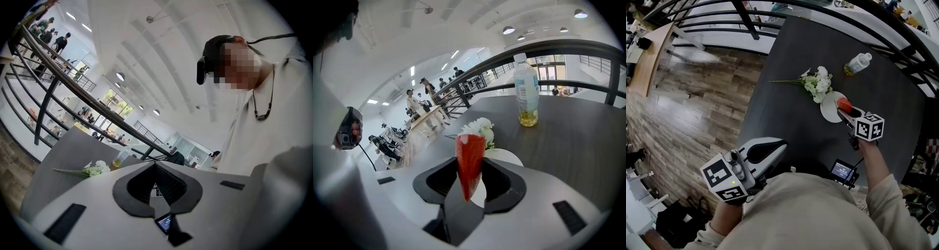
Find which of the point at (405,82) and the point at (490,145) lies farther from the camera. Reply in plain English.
The farther one is the point at (405,82).

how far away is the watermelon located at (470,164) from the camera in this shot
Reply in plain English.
Roughly 8.0cm.

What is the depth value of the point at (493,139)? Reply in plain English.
Around 24.8cm.

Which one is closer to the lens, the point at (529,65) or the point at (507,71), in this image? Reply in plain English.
The point at (529,65) is nearer.

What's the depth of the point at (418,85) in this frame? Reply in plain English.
485.6cm or so.

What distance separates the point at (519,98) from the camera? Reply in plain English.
Estimated at 17.5cm.

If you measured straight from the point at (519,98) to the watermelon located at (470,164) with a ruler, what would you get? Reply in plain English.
Approximately 20.2cm.

